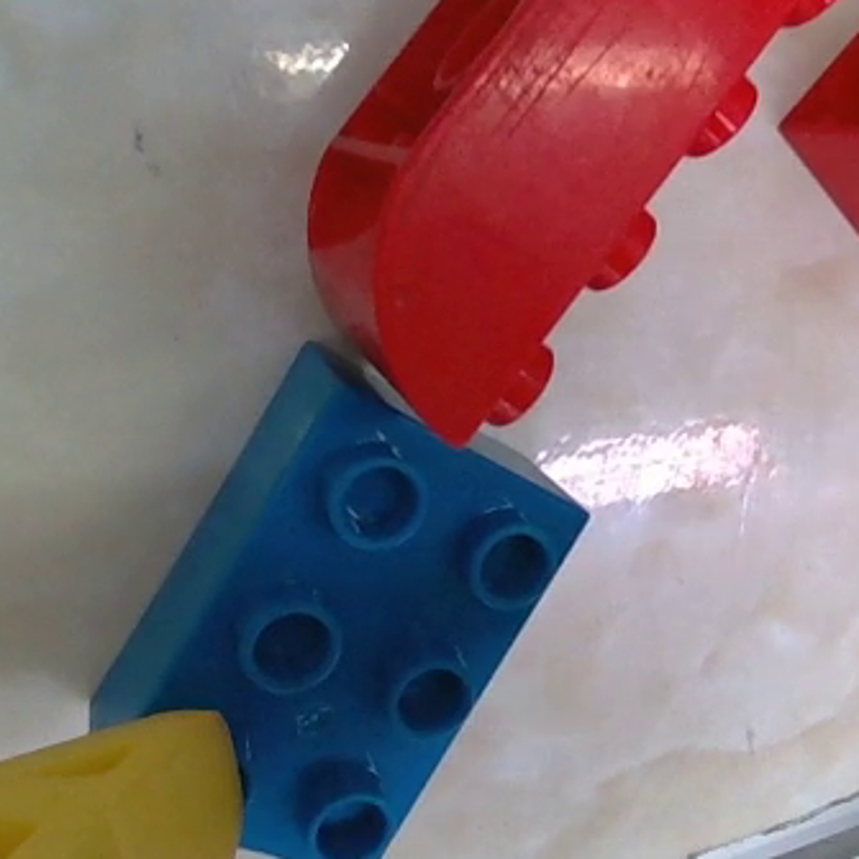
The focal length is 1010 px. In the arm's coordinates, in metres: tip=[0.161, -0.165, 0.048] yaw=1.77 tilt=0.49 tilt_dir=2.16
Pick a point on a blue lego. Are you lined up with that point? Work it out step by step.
Blue lego: pixel (365, 570)
Spot straight below the gripper: (512, 674)
Error right in the picture ≈ -0.014 m
Error up in the picture ≈ 0.015 m
Picture right, in the arm's axes = (cos(yaw), sin(yaw)) = (cos(1.77), sin(1.77)) = (-0.198, 0.980)
Picture up, in the arm's axes = (-sin(yaw), cos(yaw)) = (-0.980, -0.198)
Move = error right × picture right + error up × picture up = -0.014 × (-0.198, 0.980) + 0.015 × (-0.980, -0.198) = (-0.012, -0.017) m
Target = tip + move = (0.161, -0.165) + (-0.012, -0.017) = (0.149, -0.182) m
Length of the move = √((-0.012)² + (-0.017)²) = 0.021 m
Lined up (within 0.02 m)? 0.021 ≥ 0.02, so no
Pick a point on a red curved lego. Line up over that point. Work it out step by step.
Red curved lego: pixel (585, 52)
Spot straight below the gripper: (512, 674)
Error right in the picture ≈ 0.003 m
Error up in the picture ≈ 0.064 m
Picture right, in the arm's axes = (cos(yaw), sin(yaw)) = (cos(1.77), sin(1.77)) = (-0.198, 0.980)
Picture up, in the arm's axes = (-sin(yaw), cos(yaw)) = (-0.980, -0.198)
Move = error right × picture right + error up × picture up = 0.003 × (-0.198, 0.980) + 0.064 × (-0.980, -0.198) = (-0.063, -0.010) m
Target = tip + move = (0.161, -0.165) + (-0.063, -0.010) = (0.098, -0.175) m
Length of the move = √((-0.063)² + (-0.010)²) = 0.064 m
Already lined up (within 0.02 m)? 0.064 ≥ 0.02, so no
